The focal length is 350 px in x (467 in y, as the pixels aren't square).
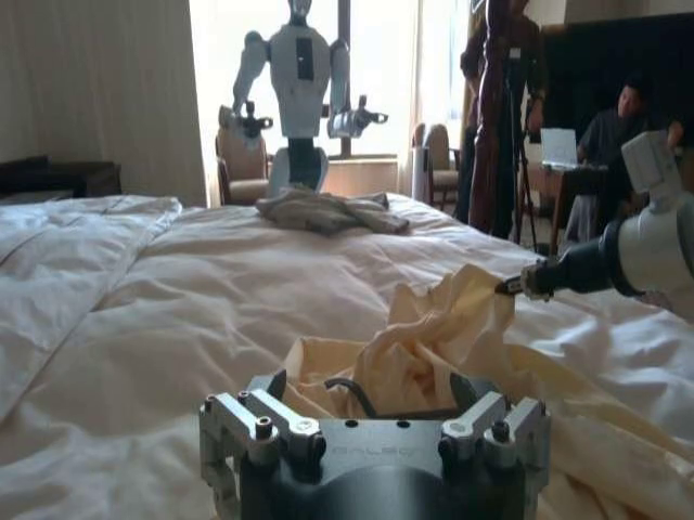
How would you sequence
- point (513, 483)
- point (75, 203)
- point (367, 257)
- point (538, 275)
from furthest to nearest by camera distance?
point (75, 203), point (367, 257), point (538, 275), point (513, 483)

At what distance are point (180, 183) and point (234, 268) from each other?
8.546ft

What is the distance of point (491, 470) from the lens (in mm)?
115

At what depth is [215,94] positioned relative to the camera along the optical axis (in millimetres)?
3681

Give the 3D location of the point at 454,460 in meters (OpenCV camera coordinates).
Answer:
(0.034, 0.050, 0.118)

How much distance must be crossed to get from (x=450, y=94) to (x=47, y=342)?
4.96m

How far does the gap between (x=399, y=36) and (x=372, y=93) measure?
0.70m

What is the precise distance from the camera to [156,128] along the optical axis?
2952 millimetres

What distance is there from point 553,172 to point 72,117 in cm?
402.0

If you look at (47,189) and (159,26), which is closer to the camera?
(47,189)

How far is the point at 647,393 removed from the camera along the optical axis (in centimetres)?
44.8

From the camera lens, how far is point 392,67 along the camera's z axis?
15.434 feet

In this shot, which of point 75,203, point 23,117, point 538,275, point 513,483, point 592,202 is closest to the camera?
point 513,483

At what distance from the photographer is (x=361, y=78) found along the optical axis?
15.201 ft

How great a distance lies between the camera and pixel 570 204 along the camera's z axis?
3191 millimetres

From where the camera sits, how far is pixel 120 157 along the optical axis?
289.8 cm

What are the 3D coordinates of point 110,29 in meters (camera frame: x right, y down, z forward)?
(-1.882, -1.362, 2.720)

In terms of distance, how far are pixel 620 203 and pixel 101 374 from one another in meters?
3.93

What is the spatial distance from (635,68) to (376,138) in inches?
111.15

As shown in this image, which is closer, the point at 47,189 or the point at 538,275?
the point at 538,275

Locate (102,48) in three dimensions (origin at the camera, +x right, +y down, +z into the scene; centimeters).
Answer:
(-194.4, -125.7, 272.3)

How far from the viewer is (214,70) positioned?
3742mm

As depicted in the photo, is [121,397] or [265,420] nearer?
[265,420]
